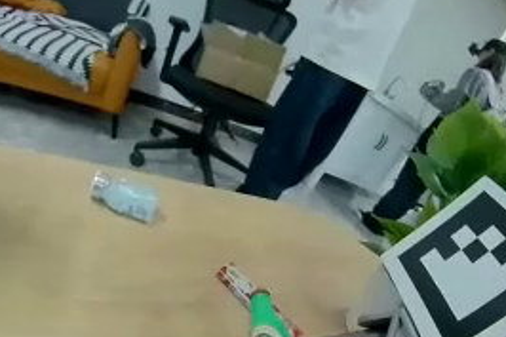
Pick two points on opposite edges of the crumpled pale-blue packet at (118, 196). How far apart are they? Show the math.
True size ≈ 8.4 cm
Endpoints: (89, 188), (157, 208)
Size in pixels = √((157 - 89)² + (208 - 188)²) = 71 px
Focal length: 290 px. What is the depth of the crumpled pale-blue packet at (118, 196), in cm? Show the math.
Depth = focal length × true size / size in pixels = 290 × 8.4 / 71 = 34.3 cm
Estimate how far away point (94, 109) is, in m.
1.50
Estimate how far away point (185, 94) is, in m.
1.06
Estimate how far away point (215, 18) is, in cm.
139.1
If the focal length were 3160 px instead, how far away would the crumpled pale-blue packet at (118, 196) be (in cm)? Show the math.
Depth = focal length × true size / size in pixels = 3160 × 8.4 / 71 = 373.9 cm
